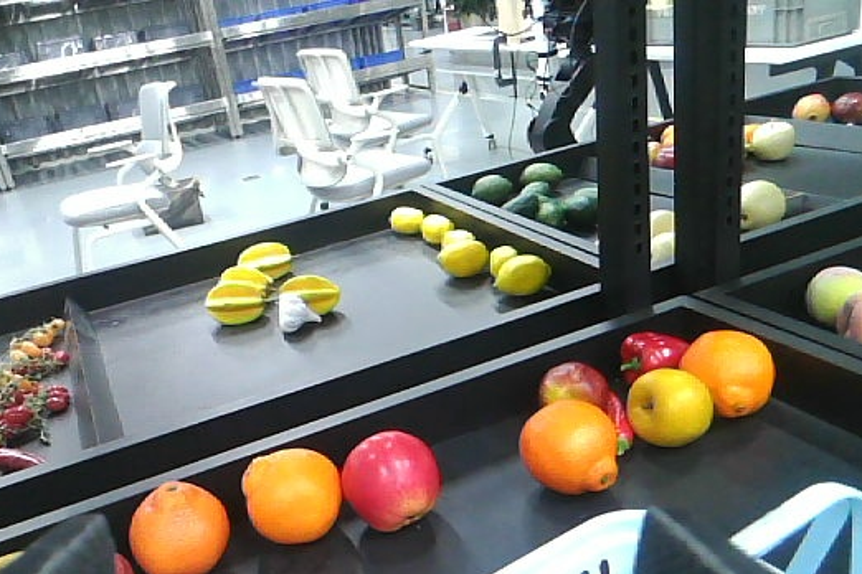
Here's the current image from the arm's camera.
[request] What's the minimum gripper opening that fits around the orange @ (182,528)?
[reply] 0.088 m
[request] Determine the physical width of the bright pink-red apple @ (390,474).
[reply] 0.090 m
